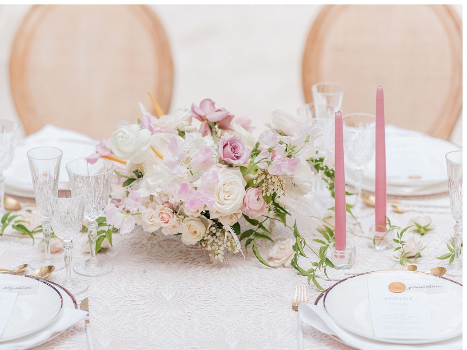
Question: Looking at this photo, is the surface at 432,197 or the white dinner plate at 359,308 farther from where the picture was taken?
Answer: the surface at 432,197

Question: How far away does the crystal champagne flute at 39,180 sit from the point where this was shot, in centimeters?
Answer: roughly 172.2 cm

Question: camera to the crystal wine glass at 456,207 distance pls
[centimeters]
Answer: roughly 168.7 cm

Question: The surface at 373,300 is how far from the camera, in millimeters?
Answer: roughly 1613 mm

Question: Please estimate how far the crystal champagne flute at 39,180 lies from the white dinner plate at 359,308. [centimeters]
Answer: roughly 57.8 cm

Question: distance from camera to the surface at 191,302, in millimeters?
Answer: roughly 1659 mm

